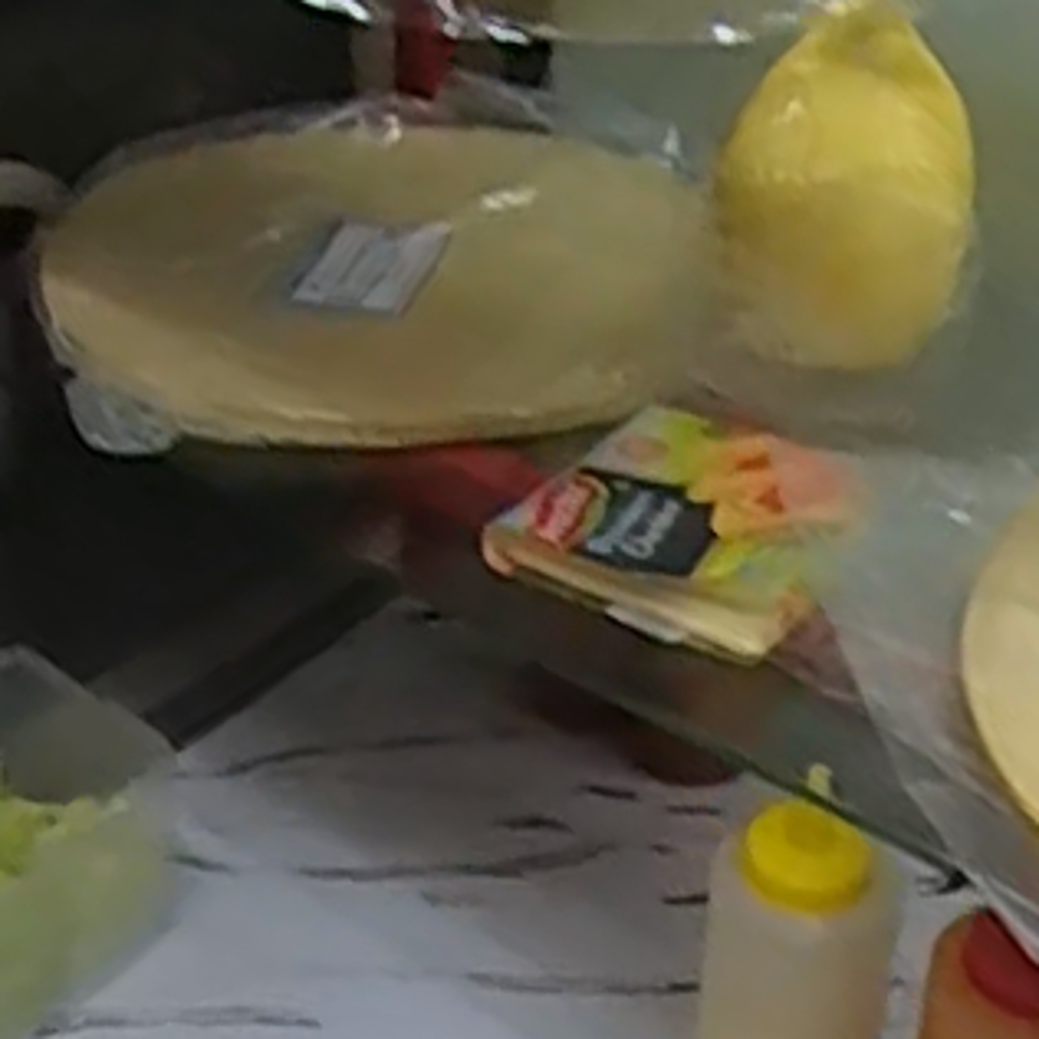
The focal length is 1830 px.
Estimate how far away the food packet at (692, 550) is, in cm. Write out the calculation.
Edges: (492, 519), (808, 614)
Real size ≈ 10.0 cm
Size in the image = √((808 - 492)² + (614 - 519)²) = 330 px
Distance from the camera = focal length · real size / size in the image = 1830 · 10.0 / 330 = 55.5 cm
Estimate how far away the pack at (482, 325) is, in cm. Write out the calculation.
Edges: (35, 282), (708, 273)
Real size ≈ 26.1 cm
Size in the image = √((708 - 35)² + (282 - 273)²) = 673 px
Distance from the camera = focal length · real size / size in the image = 1830 · 26.1 / 673 = 71.0 cm
